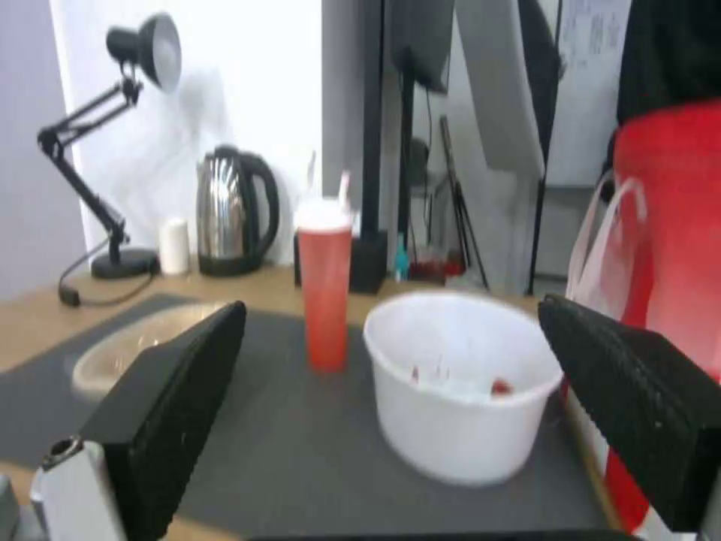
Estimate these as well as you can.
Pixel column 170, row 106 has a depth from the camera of 100.9 cm.
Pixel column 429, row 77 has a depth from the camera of 103.5 cm.
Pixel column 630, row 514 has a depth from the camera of 31.9 cm.
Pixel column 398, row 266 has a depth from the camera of 119.3 cm.
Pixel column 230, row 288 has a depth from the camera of 84.0 cm.
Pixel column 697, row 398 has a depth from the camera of 7.3 cm.
